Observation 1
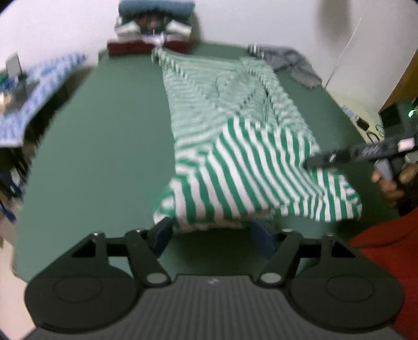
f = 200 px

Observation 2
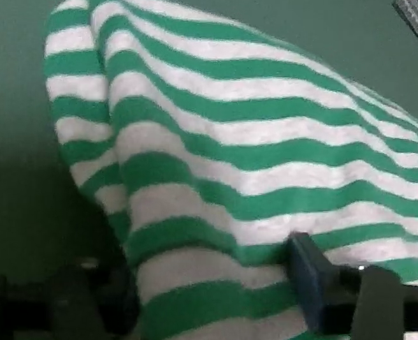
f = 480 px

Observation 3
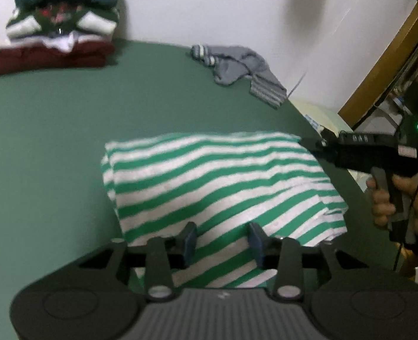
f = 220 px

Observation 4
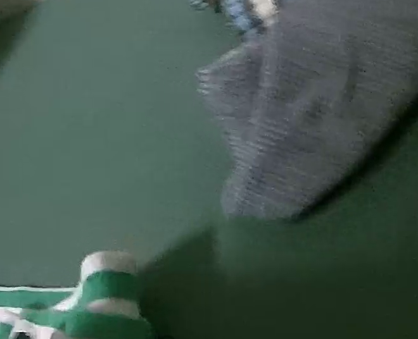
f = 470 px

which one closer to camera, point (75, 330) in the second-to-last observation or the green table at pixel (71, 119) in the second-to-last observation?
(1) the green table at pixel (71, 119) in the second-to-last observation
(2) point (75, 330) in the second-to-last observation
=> (2)
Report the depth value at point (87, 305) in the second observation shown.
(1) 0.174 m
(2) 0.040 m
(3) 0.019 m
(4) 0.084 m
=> (4)
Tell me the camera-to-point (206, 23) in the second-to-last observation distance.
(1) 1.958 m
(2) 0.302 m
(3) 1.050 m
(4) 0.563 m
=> (4)
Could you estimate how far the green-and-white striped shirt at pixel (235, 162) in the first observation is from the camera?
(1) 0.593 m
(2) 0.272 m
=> (2)
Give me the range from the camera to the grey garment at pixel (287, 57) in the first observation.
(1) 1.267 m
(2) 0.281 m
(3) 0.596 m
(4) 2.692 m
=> (3)
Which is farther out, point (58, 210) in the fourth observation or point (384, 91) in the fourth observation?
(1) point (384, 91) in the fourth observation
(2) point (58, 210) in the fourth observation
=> (2)
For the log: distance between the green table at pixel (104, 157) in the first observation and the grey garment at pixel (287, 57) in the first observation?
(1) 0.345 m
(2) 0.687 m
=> (2)
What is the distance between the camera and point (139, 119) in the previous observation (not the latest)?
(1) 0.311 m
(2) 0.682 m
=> (1)
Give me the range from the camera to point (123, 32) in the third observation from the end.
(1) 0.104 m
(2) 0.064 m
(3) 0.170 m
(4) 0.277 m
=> (3)
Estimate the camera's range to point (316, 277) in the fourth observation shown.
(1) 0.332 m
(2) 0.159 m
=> (2)
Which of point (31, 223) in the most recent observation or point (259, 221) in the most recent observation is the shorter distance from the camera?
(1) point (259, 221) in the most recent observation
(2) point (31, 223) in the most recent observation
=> (1)
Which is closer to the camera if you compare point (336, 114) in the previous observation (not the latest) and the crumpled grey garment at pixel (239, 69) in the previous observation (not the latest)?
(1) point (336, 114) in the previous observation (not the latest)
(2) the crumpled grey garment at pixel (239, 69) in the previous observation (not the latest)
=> (2)
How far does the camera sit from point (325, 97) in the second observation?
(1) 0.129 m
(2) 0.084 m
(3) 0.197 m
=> (3)
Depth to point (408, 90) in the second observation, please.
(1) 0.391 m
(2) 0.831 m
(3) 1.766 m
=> (1)
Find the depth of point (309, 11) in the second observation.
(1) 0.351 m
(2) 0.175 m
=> (1)
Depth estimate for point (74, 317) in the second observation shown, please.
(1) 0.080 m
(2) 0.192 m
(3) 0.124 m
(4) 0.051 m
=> (1)
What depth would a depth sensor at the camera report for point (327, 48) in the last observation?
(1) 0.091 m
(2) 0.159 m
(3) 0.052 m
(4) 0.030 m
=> (2)
